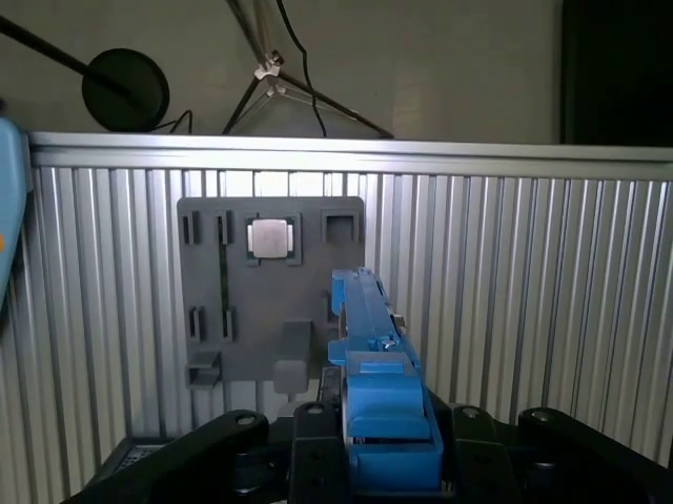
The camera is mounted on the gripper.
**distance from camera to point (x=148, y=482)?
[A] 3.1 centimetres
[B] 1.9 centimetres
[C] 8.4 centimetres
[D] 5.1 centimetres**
C

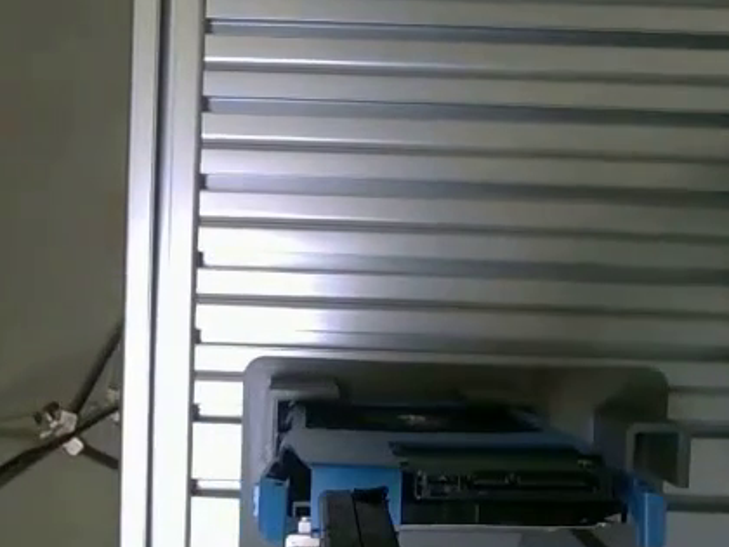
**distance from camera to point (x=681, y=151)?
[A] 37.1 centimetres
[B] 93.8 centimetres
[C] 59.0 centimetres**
A

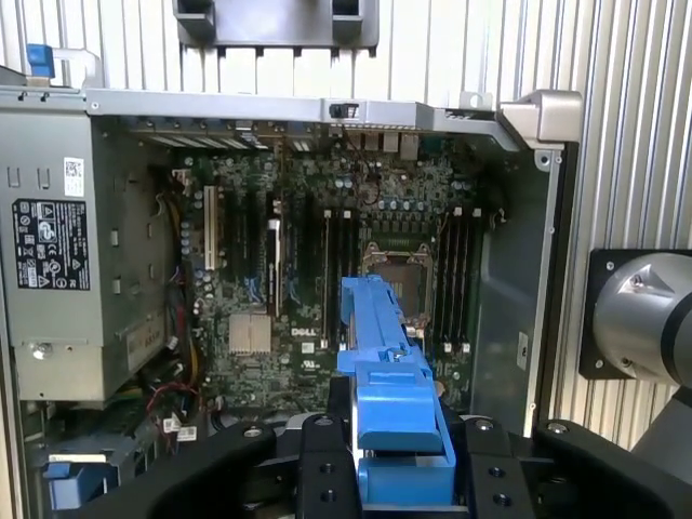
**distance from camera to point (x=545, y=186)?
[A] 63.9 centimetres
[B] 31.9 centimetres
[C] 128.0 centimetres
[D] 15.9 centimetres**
B

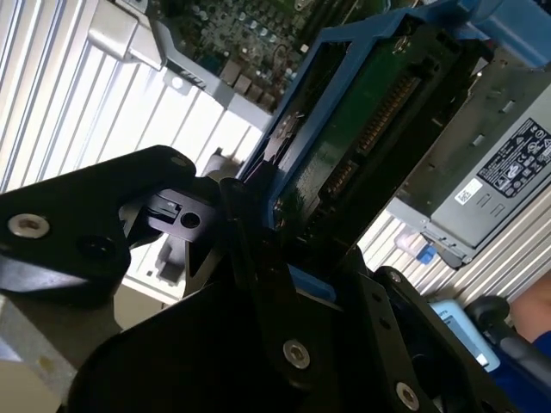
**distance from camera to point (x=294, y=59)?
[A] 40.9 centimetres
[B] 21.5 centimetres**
A

